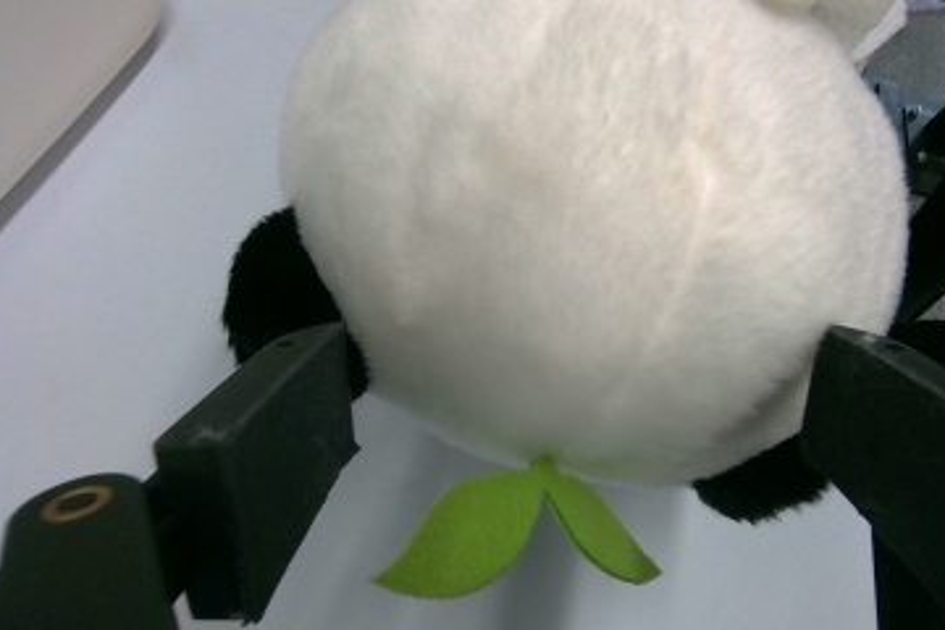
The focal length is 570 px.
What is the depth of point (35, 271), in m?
0.180
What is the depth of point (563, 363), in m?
0.103
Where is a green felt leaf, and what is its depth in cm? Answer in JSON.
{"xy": [607, 544], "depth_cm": 9.1}
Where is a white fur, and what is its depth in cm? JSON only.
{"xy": [594, 174], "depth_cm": 9.7}
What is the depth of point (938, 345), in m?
0.338
